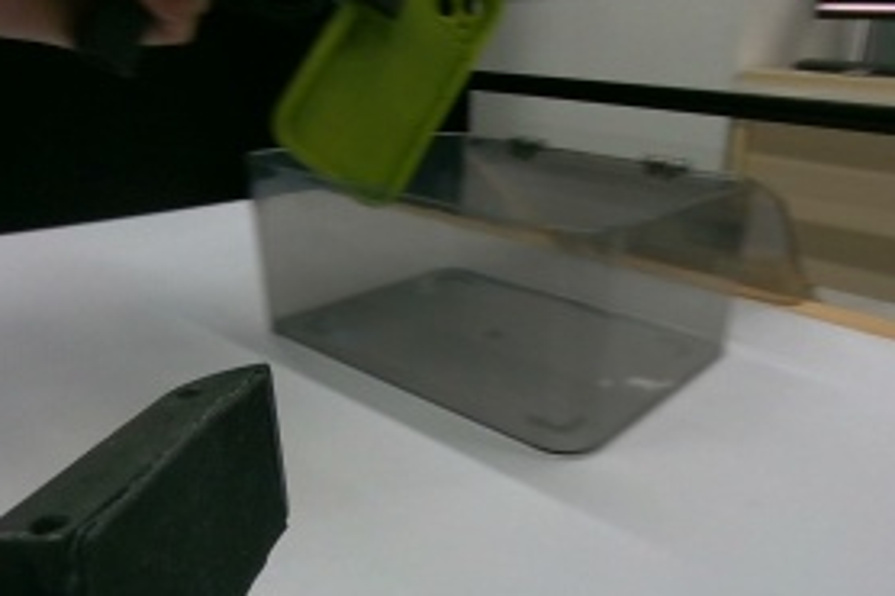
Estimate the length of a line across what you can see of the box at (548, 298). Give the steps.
Real size ≈ 25.1 cm
Opposite edges: (260, 256), (725, 324)
Size in the image = √((725 - 260)² + (324 - 256)²) = 470 px
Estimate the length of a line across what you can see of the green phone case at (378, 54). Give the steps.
Real size ≈ 7.6 cm
Opposite edges: (329, 25), (453, 99)
Size in the image = √((453 - 329)² + (99 - 25)²) = 144 px
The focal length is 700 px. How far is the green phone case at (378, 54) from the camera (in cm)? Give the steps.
Depth = focal length × real size / size in the image = 700 × 7.6 / 144 = 36.9 cm
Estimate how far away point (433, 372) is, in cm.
32.1
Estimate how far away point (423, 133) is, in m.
0.392
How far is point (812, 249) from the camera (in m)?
1.500
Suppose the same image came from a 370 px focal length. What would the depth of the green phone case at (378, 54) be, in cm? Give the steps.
Depth = focal length × real size / size in the image = 370 × 7.6 / 144 = 19.5 cm
